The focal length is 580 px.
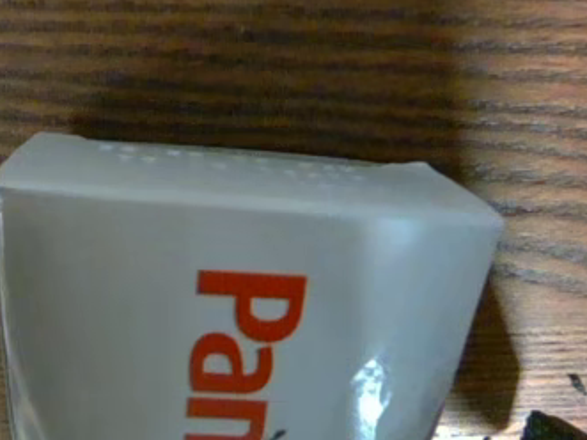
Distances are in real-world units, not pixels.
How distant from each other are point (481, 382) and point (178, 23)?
0.077 meters

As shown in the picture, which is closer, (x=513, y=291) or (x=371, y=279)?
(x=371, y=279)

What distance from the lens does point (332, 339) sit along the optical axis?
2.42 inches

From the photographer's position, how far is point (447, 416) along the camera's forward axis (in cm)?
10.5

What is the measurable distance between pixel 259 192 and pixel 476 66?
4.2cm

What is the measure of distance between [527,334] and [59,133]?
0.081 metres

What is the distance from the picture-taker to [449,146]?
87mm

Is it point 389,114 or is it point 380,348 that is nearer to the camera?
point 380,348

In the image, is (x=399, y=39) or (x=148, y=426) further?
(x=399, y=39)

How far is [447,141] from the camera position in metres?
0.087

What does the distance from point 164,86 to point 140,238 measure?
2.9cm

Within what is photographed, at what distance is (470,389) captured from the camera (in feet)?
0.342

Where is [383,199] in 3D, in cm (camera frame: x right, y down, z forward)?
(0.9, -0.2, 6.2)

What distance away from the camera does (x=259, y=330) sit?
0.059 m

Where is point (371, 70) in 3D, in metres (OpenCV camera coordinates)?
(0.010, -0.020, 0.081)

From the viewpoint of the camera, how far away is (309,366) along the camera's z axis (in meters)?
0.062

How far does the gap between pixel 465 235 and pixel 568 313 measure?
5.0 centimetres

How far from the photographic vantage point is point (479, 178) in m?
0.090

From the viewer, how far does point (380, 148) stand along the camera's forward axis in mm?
85

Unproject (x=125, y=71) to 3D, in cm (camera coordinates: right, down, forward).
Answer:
(-2.2, -1.9, 7.4)
